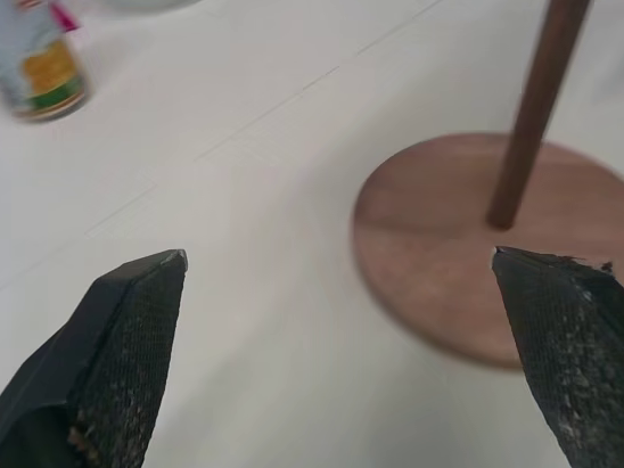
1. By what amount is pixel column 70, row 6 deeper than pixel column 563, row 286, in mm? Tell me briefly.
448 mm more distance.
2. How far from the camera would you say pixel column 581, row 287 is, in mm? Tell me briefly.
About 73 mm.
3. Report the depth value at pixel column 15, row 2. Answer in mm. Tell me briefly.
Depth: 308 mm.
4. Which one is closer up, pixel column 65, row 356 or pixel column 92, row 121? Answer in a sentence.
That's pixel column 65, row 356.
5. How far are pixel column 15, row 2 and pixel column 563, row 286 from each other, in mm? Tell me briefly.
385 mm or so.
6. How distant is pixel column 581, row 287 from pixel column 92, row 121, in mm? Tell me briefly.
Approximately 388 mm.
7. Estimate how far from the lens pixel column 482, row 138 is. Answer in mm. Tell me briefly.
About 266 mm from the camera.
